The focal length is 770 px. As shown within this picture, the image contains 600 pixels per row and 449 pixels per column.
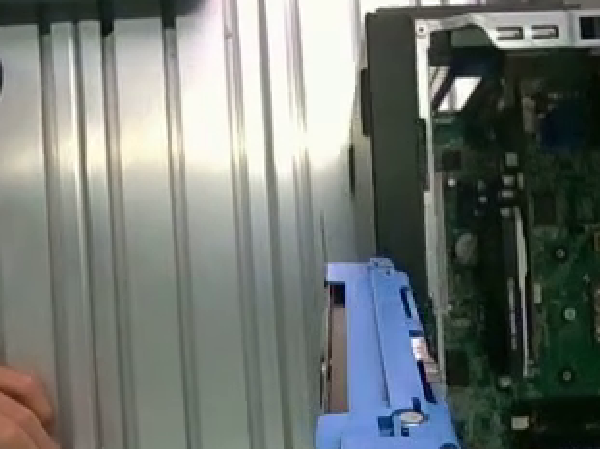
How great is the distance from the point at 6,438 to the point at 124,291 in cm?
11.8

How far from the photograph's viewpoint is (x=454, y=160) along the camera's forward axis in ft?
1.551

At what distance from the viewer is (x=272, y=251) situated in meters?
0.492

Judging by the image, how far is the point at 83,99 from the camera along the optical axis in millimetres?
507

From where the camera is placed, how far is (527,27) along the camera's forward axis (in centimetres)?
32.2

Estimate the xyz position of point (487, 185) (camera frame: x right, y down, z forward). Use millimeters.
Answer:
(115, -23, 468)

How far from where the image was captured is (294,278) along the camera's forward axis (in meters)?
0.487

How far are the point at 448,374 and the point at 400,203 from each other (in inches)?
7.05

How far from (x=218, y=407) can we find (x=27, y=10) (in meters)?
0.285

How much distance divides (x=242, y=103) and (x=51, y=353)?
20.1 cm

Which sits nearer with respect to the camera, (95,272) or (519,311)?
(519,311)

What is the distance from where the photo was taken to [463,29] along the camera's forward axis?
0.328 m

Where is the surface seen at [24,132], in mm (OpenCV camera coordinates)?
(-177, -59, 505)

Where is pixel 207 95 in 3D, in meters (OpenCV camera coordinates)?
(-0.059, -0.082, 0.505)

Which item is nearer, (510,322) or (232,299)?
(510,322)

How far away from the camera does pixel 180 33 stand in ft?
1.673

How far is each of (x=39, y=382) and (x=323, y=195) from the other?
21.5 cm

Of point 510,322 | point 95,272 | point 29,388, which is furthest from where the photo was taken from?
point 95,272

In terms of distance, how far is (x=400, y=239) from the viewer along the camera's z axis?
31.2cm

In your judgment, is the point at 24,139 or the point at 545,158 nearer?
the point at 545,158

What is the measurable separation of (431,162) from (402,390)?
0.573ft

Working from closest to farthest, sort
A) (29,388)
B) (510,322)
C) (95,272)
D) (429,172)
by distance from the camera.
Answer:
(429,172), (510,322), (29,388), (95,272)

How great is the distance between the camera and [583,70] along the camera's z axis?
0.366m
